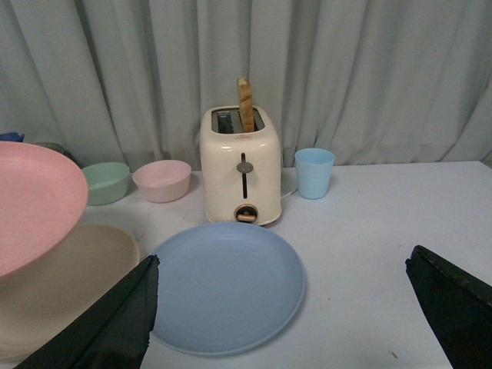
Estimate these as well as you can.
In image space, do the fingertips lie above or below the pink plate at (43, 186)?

below

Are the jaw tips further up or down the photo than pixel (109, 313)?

up

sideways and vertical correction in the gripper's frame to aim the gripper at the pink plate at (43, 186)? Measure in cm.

left: 26.0 cm, down: 11.6 cm

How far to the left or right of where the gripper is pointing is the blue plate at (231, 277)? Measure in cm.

left: 3.0 cm

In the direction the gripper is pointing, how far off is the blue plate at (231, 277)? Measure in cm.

24.1 cm

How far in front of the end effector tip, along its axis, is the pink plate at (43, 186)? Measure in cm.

24.9 cm

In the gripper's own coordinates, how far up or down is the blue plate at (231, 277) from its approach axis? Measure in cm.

down: 26.1 cm

